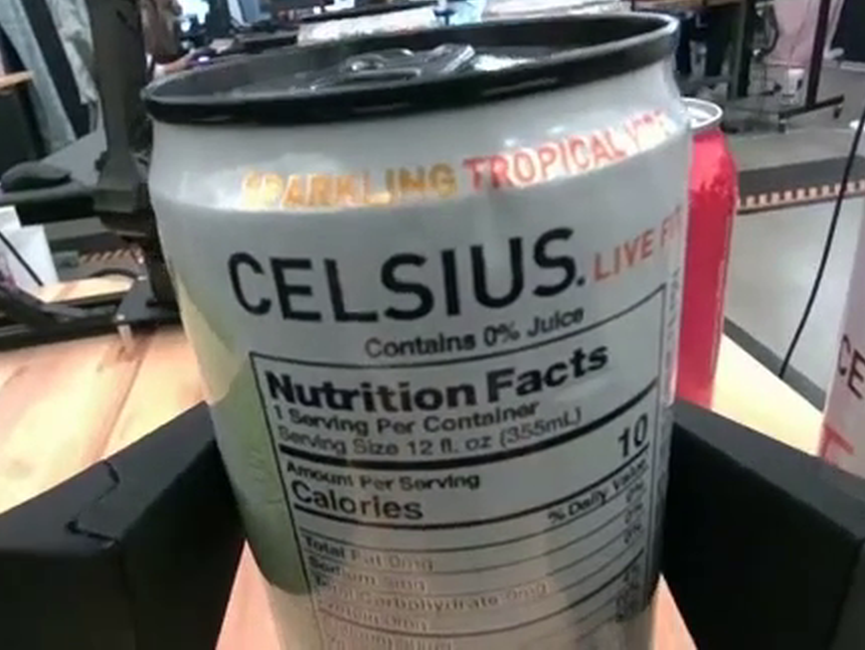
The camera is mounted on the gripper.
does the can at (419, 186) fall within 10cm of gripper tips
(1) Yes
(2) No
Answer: (1) Yes
